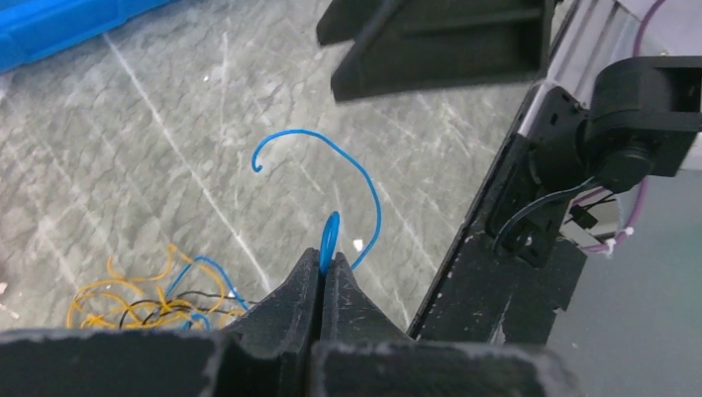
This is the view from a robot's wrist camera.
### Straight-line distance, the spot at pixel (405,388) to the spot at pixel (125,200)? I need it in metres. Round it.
0.31 m

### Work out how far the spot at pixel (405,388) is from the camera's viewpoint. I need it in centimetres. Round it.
3 cm

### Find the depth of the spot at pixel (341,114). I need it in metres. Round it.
0.38 m

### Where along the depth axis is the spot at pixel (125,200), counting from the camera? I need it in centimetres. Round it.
30 cm

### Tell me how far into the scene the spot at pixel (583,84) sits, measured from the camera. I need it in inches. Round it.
20 in

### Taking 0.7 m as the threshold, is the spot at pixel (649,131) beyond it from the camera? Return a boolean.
False

